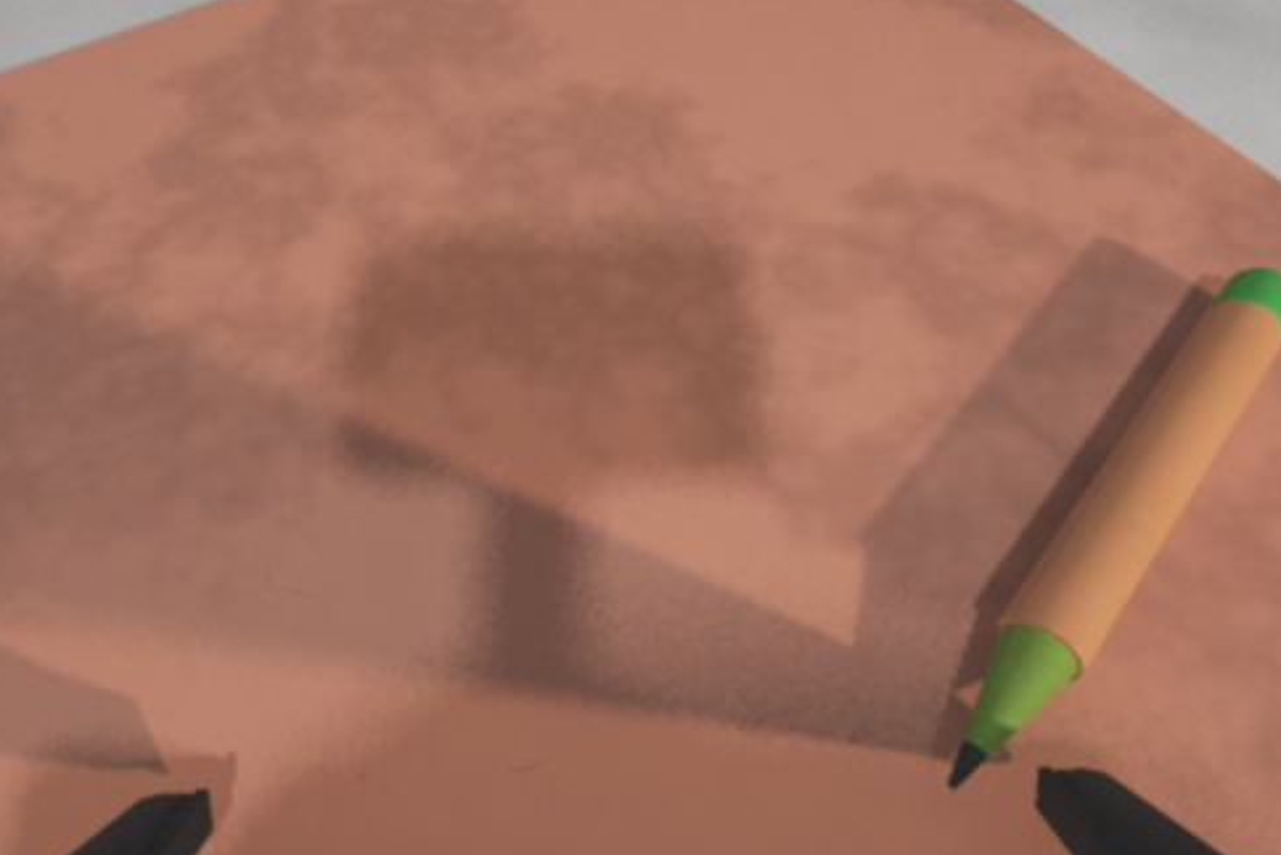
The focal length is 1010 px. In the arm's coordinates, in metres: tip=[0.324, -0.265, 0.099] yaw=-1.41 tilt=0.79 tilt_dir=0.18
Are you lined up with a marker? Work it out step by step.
Marker: pixel (1128, 509)
Spot straight below the gripper: (626, 811)
Gap right in the image ≈ 0.065 m
Gap up in the image ≈ 0.032 m
Image right, in the arm's axes = (cos(yaw), sin(yaw)) = (cos(-1.41), sin(-1.41)) = (0.160, -0.987)
Image up, in the arm's axes = (-sin(yaw), cos(yaw)) = (0.987, 0.160)
Move = gap right * image right + gap up * image up = 0.065 * (0.160, -0.987) + 0.032 * (0.987, 0.160) = (0.042, -0.059) m
Goal = tip + move = (0.324, -0.265) + (0.042, -0.059) = (0.366, -0.324) m
Distance to move = sqrt(0.042^2 + (-0.059)^2) = 0.072 m
Lined up (within 0.02 m)? 0.072 >= 0.02, so no
